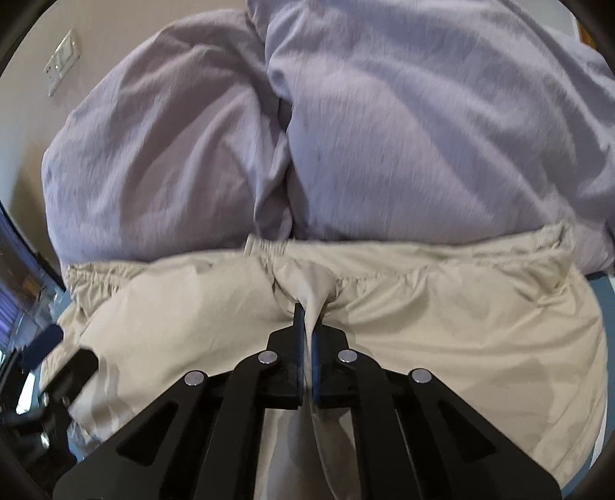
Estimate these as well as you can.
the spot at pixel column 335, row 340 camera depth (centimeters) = 9.3
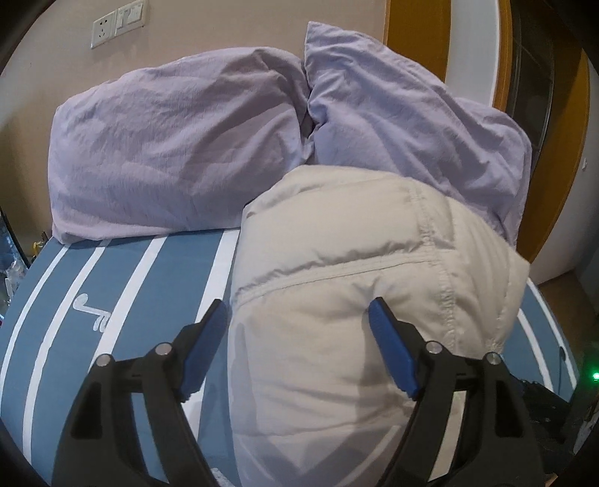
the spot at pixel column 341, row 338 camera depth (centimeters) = 11.0
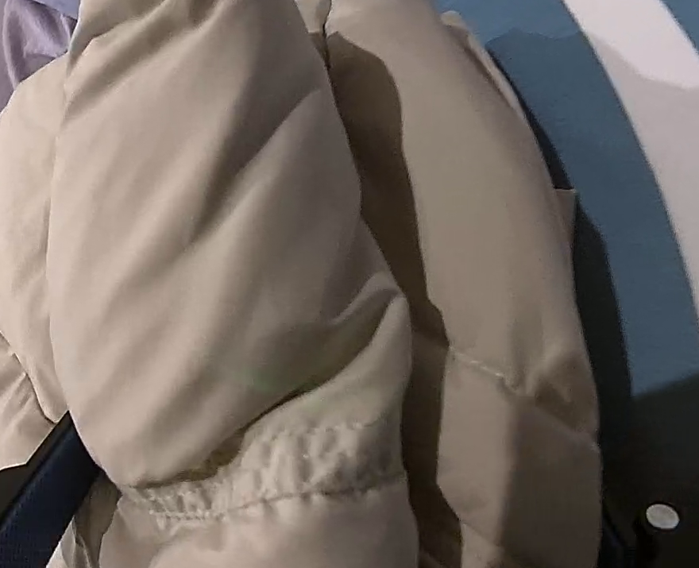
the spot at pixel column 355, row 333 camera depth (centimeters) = 7.4
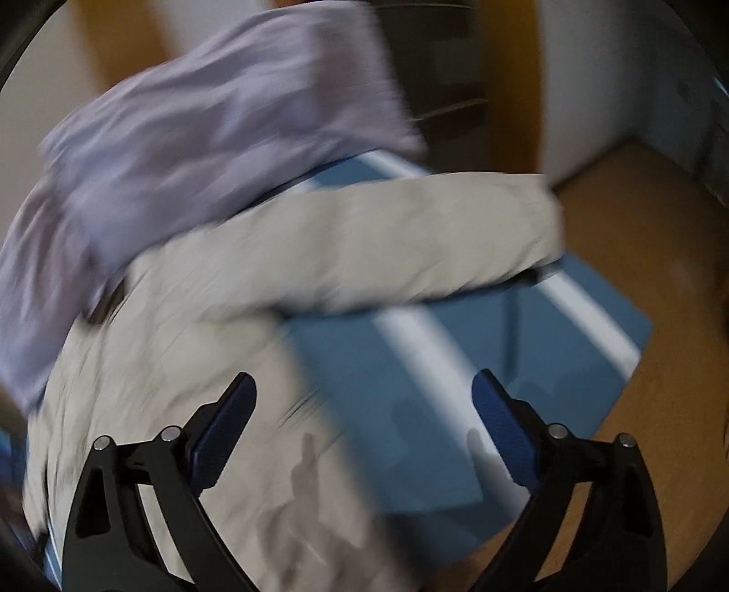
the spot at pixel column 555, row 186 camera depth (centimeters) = 131.5
